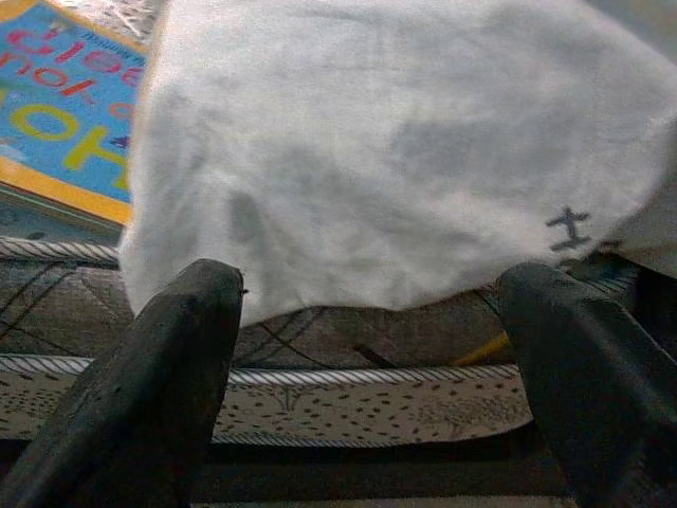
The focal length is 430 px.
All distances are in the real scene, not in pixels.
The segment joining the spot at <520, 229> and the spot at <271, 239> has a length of 11 cm.
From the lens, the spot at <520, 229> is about 18 cm away.
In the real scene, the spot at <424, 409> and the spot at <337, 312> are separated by 13 cm, point to point.
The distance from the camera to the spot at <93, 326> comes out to 23 cm.
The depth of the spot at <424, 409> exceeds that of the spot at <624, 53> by 14 cm.
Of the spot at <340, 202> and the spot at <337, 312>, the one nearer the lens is the spot at <340, 202>.
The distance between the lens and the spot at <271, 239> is 19 cm.
